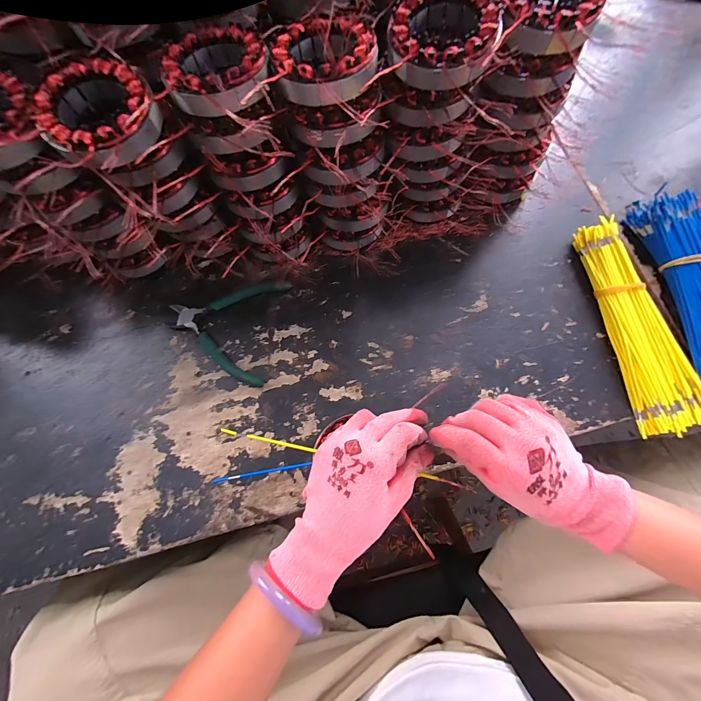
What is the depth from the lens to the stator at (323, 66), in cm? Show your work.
Edges: (270, 59), (378, 59)
Actual span across the view ≈ 8.9 cm
Span in the image = 378 - 270 = 108 px
Focal length ≈ 320 px
Depth = focal length × actual span / span in the image = 320 × 8.9 / 108 = 26.4 cm
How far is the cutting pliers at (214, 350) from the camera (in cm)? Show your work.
Edges: (170, 327), (291, 285)
Actual span across the view ≈ 15.3 cm
Span in the image = √((291 - 170)² + (327 - 285)²) = 128 px
Depth = focal length × actual span / span in the image = 320 × 15.3 / 128 = 38.2 cm
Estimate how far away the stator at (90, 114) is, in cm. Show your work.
Edges: (33, 116), (162, 116)
Actual span across the view ≈ 10.4 cm
Span in the image = 162 - 33 = 129 px
Depth = focal length × actual span / span in the image = 320 × 10.4 / 129 = 25.8 cm
